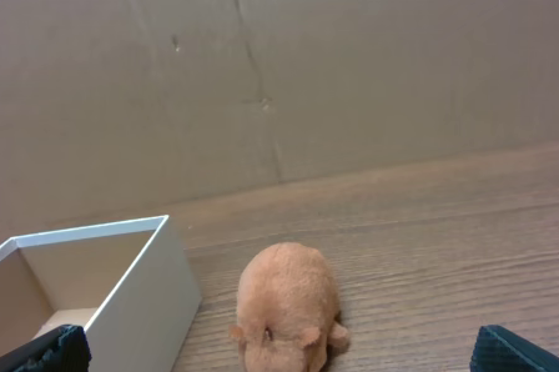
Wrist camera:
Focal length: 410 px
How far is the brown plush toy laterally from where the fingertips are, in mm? Right: 6mm
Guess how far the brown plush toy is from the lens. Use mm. 271mm
